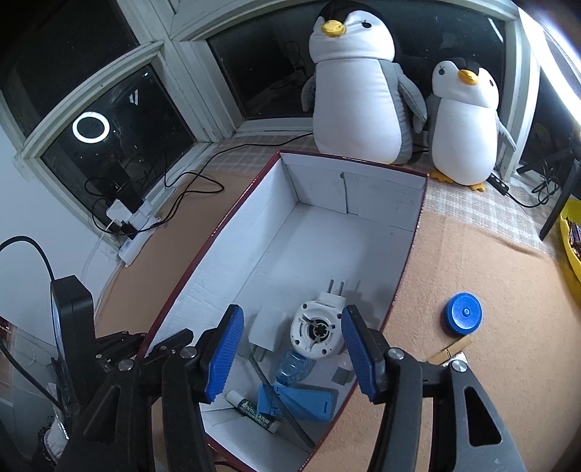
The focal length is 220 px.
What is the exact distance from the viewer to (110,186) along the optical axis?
1.181 feet

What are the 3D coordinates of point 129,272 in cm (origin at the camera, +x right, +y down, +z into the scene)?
(-35.9, 4.5, 40.1)

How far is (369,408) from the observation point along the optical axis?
0.605 feet

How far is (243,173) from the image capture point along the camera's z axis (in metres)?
0.45

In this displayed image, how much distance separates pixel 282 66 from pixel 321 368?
96.8 cm

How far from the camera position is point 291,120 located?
19.39 inches

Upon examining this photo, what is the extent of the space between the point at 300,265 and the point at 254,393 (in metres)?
0.17

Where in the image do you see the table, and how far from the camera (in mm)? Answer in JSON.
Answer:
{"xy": [472, 261], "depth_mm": 227}

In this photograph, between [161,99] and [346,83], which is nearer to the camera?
[346,83]

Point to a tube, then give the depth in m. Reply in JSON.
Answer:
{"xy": [254, 412], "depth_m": 0.197}

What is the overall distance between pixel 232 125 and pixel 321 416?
68.6cm

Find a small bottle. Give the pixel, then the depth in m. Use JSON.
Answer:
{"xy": [292, 369], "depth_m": 0.217}

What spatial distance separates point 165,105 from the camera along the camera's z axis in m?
0.44

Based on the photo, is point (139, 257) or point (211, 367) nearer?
point (211, 367)

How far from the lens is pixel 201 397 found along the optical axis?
0.200 ft

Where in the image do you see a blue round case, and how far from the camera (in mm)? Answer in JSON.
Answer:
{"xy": [464, 313], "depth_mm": 191}

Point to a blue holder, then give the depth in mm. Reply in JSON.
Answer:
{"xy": [309, 401], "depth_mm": 197}

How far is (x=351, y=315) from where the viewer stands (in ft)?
0.34

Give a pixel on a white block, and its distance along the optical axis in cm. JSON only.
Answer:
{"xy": [267, 329], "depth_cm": 24.0}

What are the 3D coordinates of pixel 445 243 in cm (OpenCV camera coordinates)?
(20.8, -1.2, 25.4)

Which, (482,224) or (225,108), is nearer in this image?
(482,224)

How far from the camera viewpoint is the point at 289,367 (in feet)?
0.72

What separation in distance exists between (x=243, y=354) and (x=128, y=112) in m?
0.60
